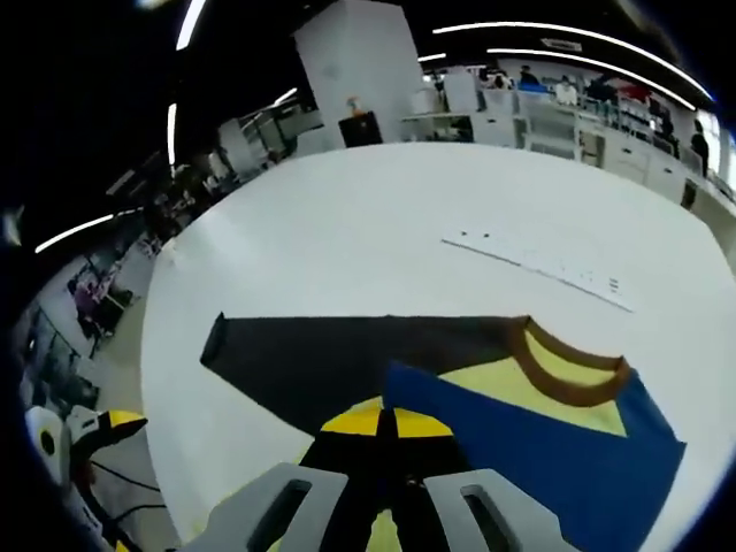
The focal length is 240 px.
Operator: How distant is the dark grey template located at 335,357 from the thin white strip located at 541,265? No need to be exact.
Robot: roughly 11 inches
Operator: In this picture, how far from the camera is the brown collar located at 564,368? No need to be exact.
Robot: Close to 7 inches.
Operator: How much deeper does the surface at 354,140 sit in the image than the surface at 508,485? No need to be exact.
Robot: Something like 83 inches.
